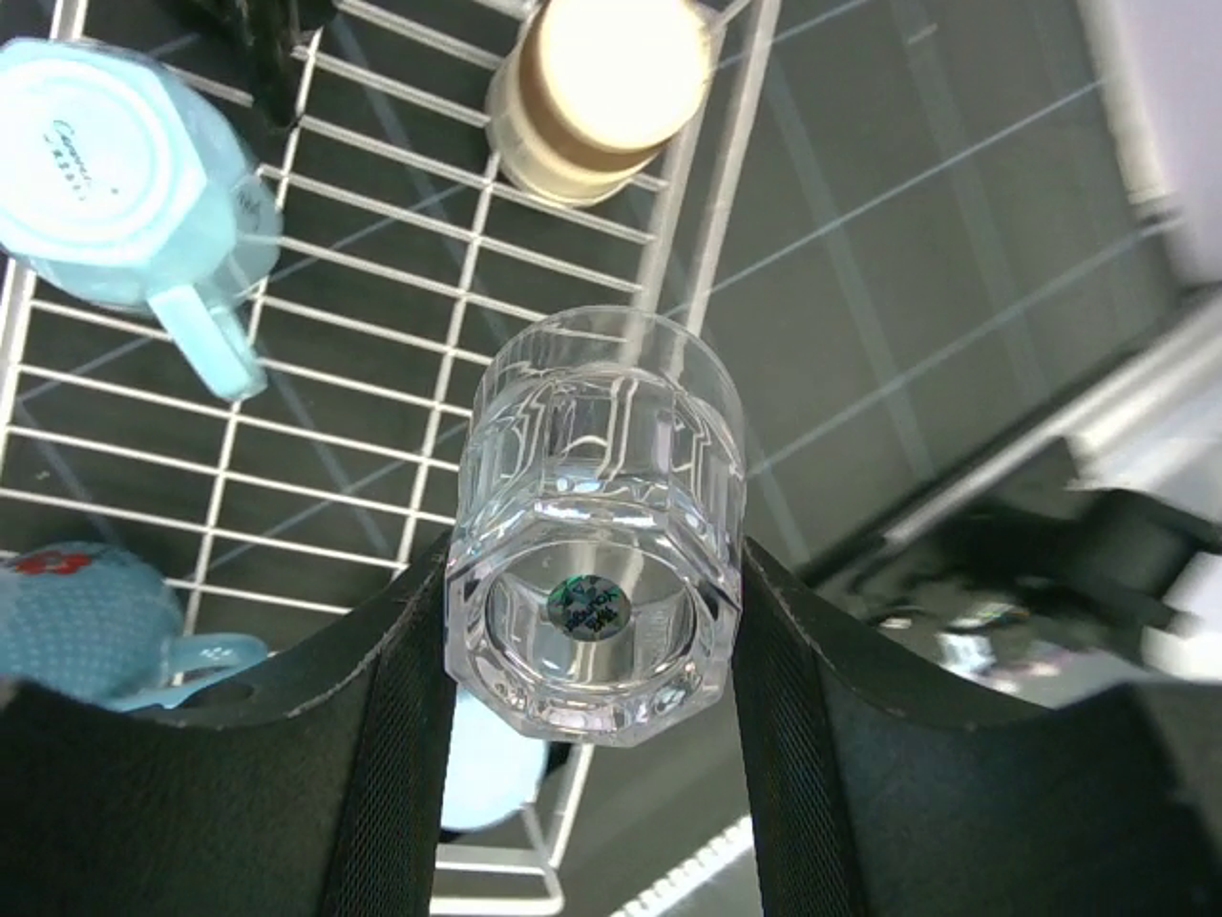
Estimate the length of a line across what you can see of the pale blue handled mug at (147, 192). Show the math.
Real span ≈ 7.1 cm
Edges: (77, 297), (208, 104)
Span in pixels = √((208 - 77)² + (297 - 104)²) = 233 px
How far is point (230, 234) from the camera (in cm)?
24.1
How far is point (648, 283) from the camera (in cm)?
36.8
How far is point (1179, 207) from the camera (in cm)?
53.6
